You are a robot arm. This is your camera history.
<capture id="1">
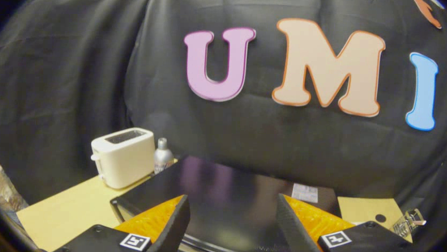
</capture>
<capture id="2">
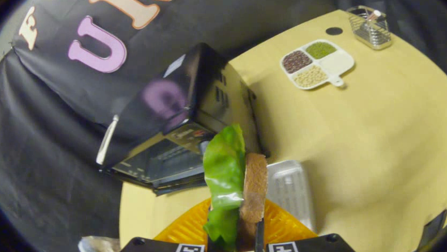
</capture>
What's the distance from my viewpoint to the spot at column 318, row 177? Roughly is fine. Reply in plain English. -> Roughly 238 mm from the viewpoint.
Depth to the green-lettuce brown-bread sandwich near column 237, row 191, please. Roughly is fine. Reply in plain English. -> Its depth is about 103 mm.
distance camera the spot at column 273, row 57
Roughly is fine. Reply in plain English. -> It's 435 mm away.
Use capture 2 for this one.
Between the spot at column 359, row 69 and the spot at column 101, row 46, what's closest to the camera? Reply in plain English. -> The spot at column 359, row 69 is nearer the lens.
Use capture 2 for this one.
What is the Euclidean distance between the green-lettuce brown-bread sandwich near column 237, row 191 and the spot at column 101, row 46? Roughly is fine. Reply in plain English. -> I get 777 mm.
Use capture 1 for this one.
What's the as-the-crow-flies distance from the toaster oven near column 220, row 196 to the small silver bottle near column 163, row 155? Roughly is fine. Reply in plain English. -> ~258 mm
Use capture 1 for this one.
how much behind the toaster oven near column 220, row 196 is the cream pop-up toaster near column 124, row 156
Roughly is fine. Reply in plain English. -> The cream pop-up toaster near column 124, row 156 is 207 mm farther back.
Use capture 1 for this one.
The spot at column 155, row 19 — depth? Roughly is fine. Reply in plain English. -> 661 mm from the camera.
